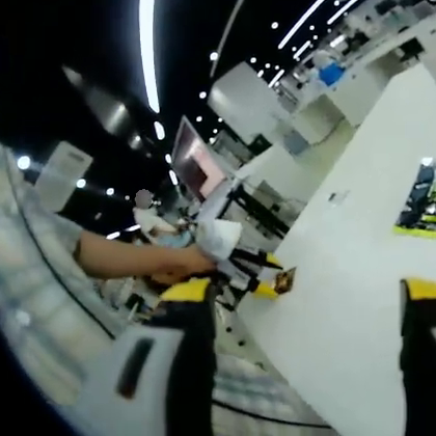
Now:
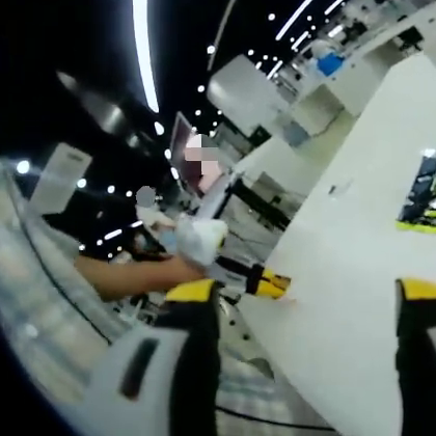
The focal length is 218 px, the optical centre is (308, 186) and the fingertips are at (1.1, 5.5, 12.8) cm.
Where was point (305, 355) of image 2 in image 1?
[304, 356]
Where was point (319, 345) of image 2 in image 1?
[318, 346]
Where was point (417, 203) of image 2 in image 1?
[415, 209]
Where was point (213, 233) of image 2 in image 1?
[230, 229]
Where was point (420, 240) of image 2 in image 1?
[417, 244]
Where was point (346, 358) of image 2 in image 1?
[345, 359]
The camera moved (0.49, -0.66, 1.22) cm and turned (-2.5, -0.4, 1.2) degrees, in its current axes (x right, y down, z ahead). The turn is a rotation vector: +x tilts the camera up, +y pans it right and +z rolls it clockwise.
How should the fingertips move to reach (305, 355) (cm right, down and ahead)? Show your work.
Same point in image 1: (304, 356)
Lens distortion: noticeable, but triangulation still works here
Without the rotation = (304, 356) rotated by (2.5, 0.4, -1.2) degrees = (309, 341)
Disparity in y = 341 - 355 = -14 px
Pixels from centre = 341 - 186 = 155 px
Depth = (focal length * move down - pixels from centre * move ahead) / disparity = (218 * (-0.66) - 155 * 1.22) / (-14) = (-143.88 - 189.1) / (-14) = -332.98 / (-14) = 23.8 cm
Right of the camera ≈ -0.3 cm
Down from the camera ≈ 23.9 cm
From the fingertips = (right, down, depth) - fingertips = (-0.3, 23.9, 23.8) - (1.1, 5.5, 12.8) = (-1.4, 18.4, 11.0) cm
Would closing now pinch that exact spot? no
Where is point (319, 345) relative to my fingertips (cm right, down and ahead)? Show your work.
Same point in image 1: (318, 346)
Lens distortion: noticeable, but triangulation still works here
Without the rotation = (318, 346) rotated by (2.5, 0.4, -1.2) degrees = (322, 332)
Disparity in y = 332 - 345 = -13 px
Pixels from centre = 332 - 186 = 146 px
Depth = (focal length * move down - pixels from centre * move ahead) / disparity = (218 * (-0.66) - 146 * 1.22) / (-13) = (-143.88 - 178.12) / (-13) = -322 / (-13) = 24.8 cm
Right of the camera ≈ 1.6 cm
Down from the camera ≈ 22.6 cm
From the fingertips = (right, down, depth) - fingertips = (1.6, 22.6, 24.8) - (1.1, 5.5, 12.8) = (0.5, 17.1, 12.0) cm
Would closing now pinch that exact spot? no
